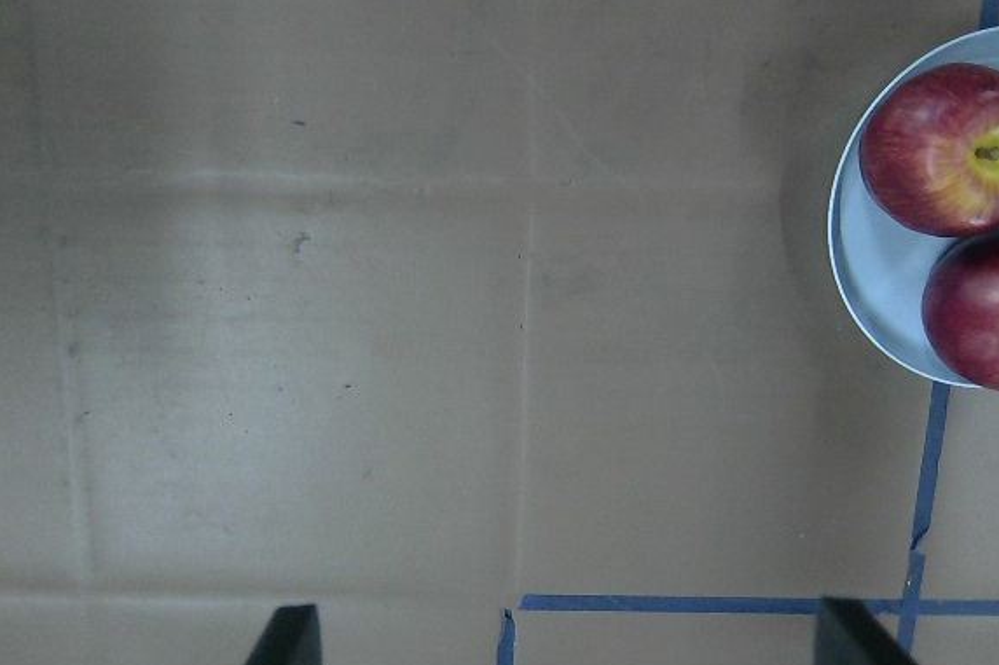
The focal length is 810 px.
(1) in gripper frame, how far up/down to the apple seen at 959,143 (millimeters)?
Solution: 119 millimeters up
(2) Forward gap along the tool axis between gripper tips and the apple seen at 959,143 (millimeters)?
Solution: 207 millimeters
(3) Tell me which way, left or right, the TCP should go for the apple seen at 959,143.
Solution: right
